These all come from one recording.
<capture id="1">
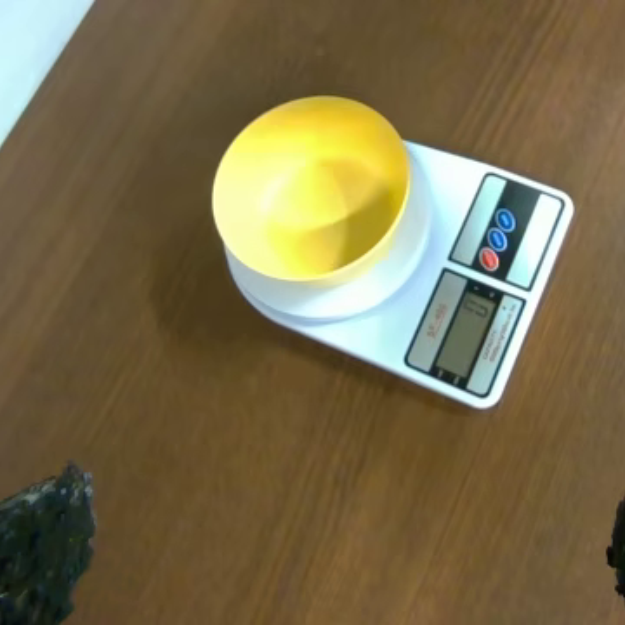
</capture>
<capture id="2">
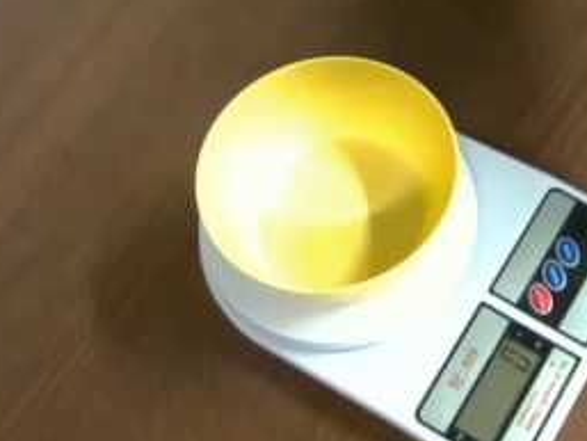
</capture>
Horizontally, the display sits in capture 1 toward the right.
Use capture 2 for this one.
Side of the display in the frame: right.
